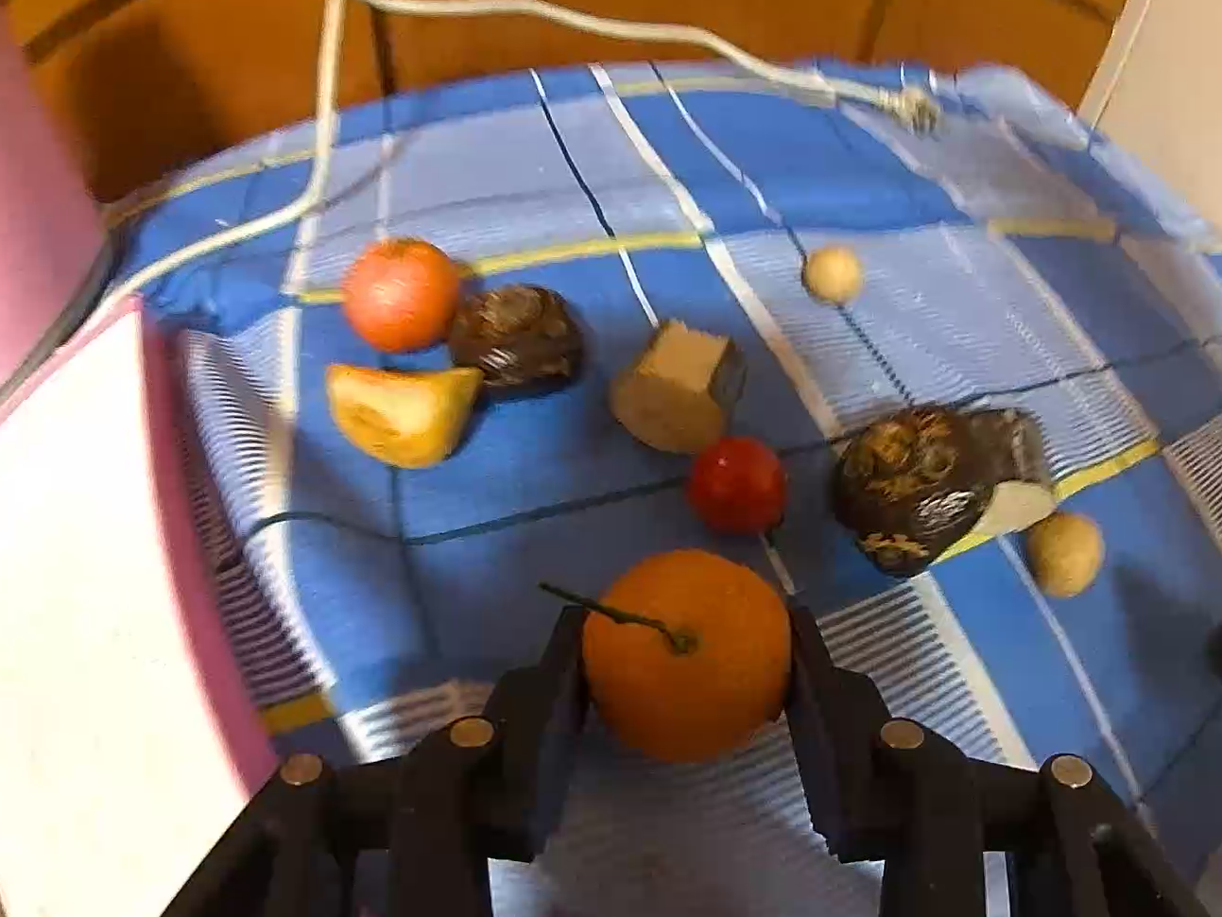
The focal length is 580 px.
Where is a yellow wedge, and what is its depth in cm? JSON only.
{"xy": [404, 409], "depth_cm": 13.8}
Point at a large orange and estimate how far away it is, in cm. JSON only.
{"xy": [688, 651], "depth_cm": 9.7}
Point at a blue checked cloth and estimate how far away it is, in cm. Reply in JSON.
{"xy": [924, 208], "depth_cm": 27.7}
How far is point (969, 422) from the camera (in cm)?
15.0
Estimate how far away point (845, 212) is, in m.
0.261
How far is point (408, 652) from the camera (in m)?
0.110
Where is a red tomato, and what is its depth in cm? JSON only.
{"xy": [734, 484], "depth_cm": 14.7}
